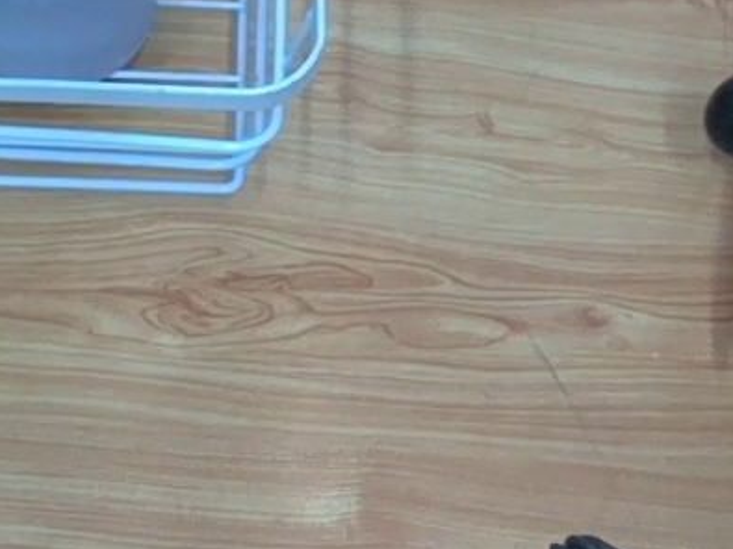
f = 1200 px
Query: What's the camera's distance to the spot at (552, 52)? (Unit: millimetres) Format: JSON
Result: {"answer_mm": 481}
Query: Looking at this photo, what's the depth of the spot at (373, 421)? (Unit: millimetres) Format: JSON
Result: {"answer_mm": 420}
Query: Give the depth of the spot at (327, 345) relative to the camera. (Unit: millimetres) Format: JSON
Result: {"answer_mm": 427}
